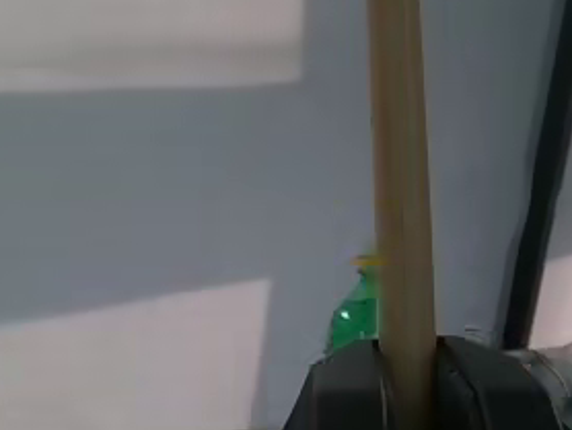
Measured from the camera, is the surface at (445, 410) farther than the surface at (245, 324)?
No.

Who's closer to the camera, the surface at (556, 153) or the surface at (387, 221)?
surface at (387, 221)

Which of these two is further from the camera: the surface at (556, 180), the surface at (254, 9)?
surface at (556, 180)

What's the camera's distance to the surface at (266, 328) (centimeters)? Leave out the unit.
81.3

